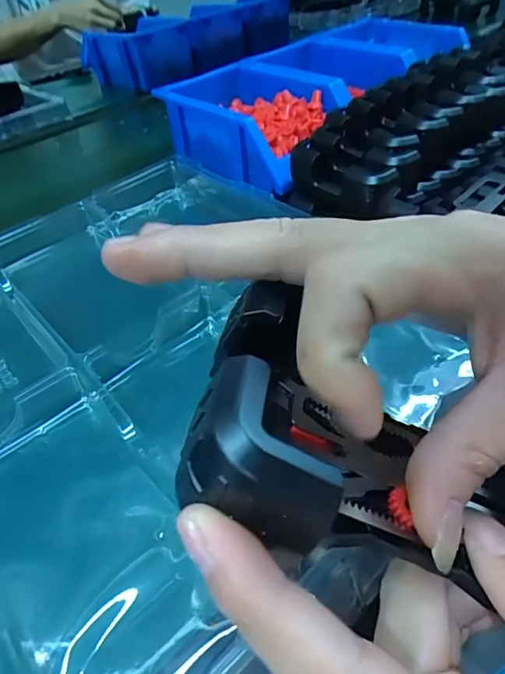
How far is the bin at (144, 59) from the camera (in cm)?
78.0
